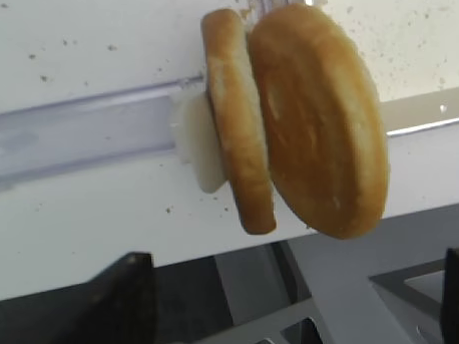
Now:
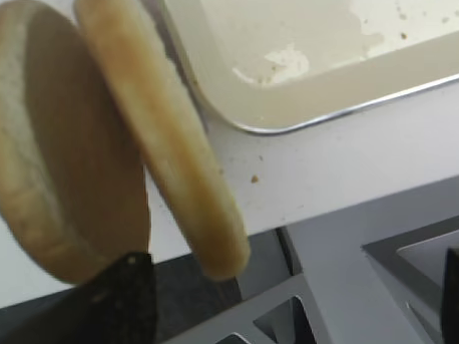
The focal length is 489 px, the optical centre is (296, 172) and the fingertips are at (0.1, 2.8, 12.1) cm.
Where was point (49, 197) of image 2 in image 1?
[264, 146]
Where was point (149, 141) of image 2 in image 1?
[349, 109]
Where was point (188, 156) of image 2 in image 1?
[376, 122]
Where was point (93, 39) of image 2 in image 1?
[310, 38]
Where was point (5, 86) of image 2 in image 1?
[241, 64]
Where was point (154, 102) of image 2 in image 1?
[358, 83]
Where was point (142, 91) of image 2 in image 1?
[351, 74]
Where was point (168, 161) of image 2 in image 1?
[361, 124]
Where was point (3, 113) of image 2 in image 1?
[242, 82]
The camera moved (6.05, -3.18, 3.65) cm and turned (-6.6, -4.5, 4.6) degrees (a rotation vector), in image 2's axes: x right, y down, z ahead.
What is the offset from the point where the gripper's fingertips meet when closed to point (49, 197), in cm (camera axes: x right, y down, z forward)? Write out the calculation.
In image 1: (264, 146)
Lens distortion: small
Without the rotation = (264, 146) rotated by (6.6, 4.5, -4.6) degrees = (298, 90)
Parallax in x = 298 - 49 = 249 px
Pixels from centre = 298 - 296 = 2 px
Depth = (focal length · move right - pixels from centre · move ahead) / parallax = (489 · 6.05 - 2 · 3.65) / 249 = (2958.45 - 7.3) / 249 = 2951.15 / 249 = 11.9 cm
Right of the camera = (x - centre x) · depth / focal length = (49 - 296) · 11.9 / 489 = -6.0 cm
Down from the camera = (y - centre y) · depth / focal length = (197 - 172) · 11.9 / 489 = 0.6 cm
Offset = (right, down, depth) - fingertips = (-6.0, 0.6, 11.9) - (0.1, 2.8, 12.1) = (-6.1, -2.2, -0.2) cm
Would closing now pinch that exact spot? no
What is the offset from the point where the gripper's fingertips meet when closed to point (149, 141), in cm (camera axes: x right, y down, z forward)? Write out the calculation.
In image 1: (349, 109)
Lens distortion: small
Without the rotation = (349, 109) rotated by (6.6, 4.5, -4.6) degrees = (382, 44)
Parallax in x = 382 - 149 = 233 px
Pixels from centre = 382 - 296 = 86 px
Depth = (focal length · move right - pixels from centre · move ahead) / parallax = (489 · 6.05 - 86 · 3.65) / 233 = (2958.45 - 313.9) / 233 = 2644.55 / 233 = 11.4 cm
Right of the camera = (x - centre x) · depth / focal length = (149 - 296) · 11.4 / 489 = -3.4 cm
Down from the camera = (y - centre y) · depth / focal length = (141 - 172) · 11.4 / 489 = -0.7 cm
Offset = (right, down, depth) - fingertips = (-3.4, -0.7, 11.4) - (0.1, 2.8, 12.1) = (-3.5, -3.5, -0.7) cm
Would closing now pinch that exact spot? no
